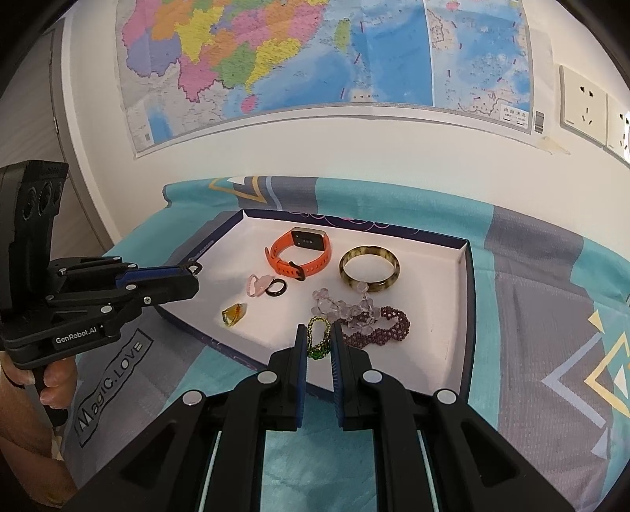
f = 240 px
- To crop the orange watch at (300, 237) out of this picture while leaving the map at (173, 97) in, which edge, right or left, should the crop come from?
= right
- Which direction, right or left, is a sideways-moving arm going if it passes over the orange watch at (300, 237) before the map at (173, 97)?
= left
